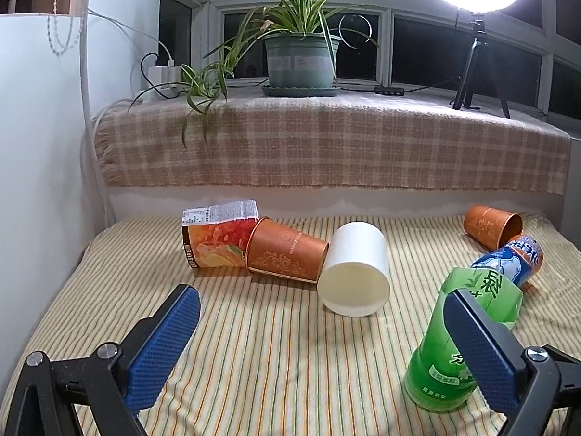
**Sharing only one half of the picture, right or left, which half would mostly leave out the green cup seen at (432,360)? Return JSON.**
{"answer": "left"}

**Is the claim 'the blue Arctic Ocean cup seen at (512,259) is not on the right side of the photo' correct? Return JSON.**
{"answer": "no"}

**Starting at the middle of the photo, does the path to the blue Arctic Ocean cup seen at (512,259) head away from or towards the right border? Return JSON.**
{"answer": "towards"}

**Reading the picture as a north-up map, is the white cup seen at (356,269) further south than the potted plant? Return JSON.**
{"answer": "yes"}

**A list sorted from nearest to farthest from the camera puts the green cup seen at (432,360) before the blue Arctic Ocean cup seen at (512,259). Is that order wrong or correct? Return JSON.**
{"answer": "correct"}

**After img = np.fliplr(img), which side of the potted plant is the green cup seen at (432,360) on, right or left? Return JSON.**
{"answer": "left"}

